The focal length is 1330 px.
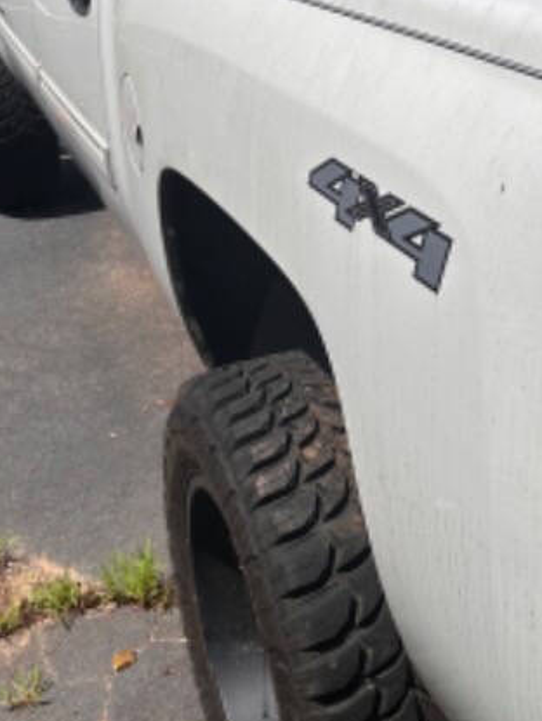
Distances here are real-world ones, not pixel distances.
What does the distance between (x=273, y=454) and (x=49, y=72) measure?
7.07 feet

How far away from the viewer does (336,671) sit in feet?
6.14

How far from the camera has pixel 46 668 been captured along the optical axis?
2927mm

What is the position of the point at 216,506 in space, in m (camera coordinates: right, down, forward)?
(-0.09, 0.23, 2.14)

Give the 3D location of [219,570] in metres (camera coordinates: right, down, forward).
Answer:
(-0.09, 0.36, 2.39)

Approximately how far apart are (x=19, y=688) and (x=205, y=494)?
0.89 m

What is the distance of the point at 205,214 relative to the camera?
263cm

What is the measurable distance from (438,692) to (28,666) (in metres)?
1.42

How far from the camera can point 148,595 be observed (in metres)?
3.13

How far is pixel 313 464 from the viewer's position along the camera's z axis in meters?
2.00

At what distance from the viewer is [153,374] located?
416cm

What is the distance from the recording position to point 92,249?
16.9 ft

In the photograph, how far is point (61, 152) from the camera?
585 cm

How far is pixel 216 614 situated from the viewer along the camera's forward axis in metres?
2.41

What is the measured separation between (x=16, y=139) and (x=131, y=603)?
255 centimetres

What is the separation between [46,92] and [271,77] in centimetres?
223

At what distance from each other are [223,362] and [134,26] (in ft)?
2.40

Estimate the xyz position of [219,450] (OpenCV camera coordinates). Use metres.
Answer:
(-0.08, 0.14, 2.08)
